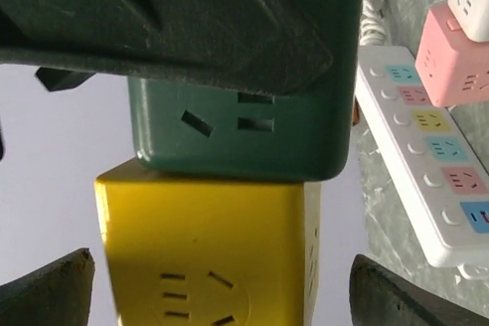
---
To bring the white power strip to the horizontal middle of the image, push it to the left.
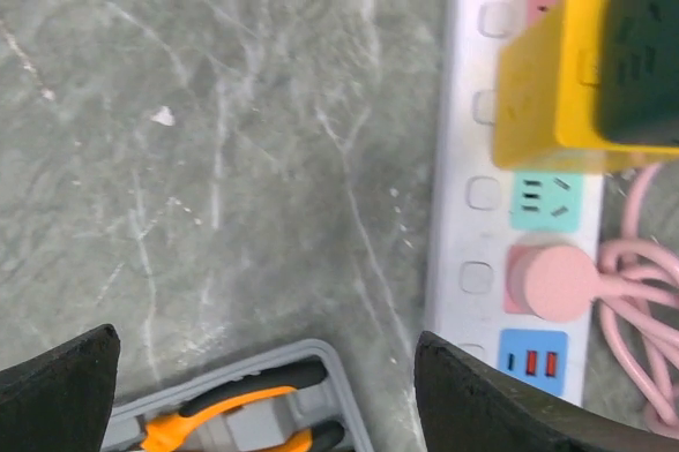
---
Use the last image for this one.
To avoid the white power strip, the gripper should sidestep left.
